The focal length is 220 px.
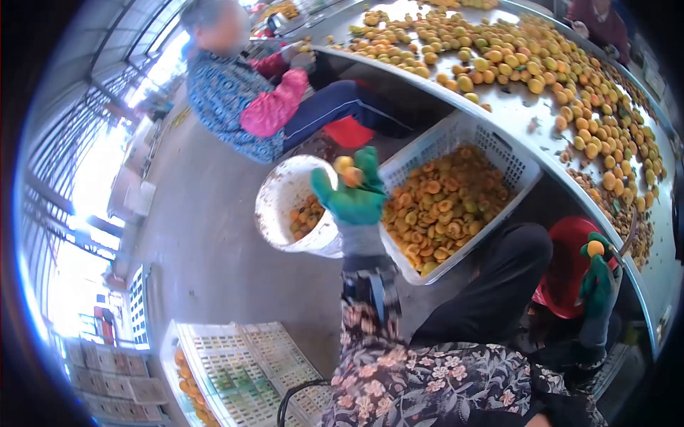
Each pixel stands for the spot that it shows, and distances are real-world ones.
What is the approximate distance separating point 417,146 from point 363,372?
0.625m

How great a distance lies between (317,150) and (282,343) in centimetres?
97.6

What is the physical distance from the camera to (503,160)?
647 millimetres

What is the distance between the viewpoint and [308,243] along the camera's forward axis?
618 mm

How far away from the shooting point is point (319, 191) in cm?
34.4

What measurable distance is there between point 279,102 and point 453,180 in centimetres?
59.1

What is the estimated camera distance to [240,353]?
1.817 ft

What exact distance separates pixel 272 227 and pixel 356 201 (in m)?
0.505

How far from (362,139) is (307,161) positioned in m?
0.371

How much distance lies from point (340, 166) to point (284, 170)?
440mm

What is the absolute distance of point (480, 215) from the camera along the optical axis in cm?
64.0

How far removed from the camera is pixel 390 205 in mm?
820

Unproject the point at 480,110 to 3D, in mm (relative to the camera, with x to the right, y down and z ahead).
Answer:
(299, -243, 437)

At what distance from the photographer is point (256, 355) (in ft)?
2.016

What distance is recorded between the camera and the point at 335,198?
0.341 meters

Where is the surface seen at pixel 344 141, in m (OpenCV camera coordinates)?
(-0.059, -0.316, 0.974)

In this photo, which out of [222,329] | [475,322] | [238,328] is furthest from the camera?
[238,328]

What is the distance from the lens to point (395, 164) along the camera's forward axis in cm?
68.4

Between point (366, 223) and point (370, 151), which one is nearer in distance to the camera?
point (366, 223)

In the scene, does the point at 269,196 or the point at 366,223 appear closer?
the point at 366,223

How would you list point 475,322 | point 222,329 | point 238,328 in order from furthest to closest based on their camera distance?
point 238,328 > point 222,329 > point 475,322

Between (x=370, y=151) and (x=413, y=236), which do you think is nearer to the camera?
(x=370, y=151)

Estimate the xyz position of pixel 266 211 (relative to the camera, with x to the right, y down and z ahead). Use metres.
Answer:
(-0.321, 0.005, 0.742)
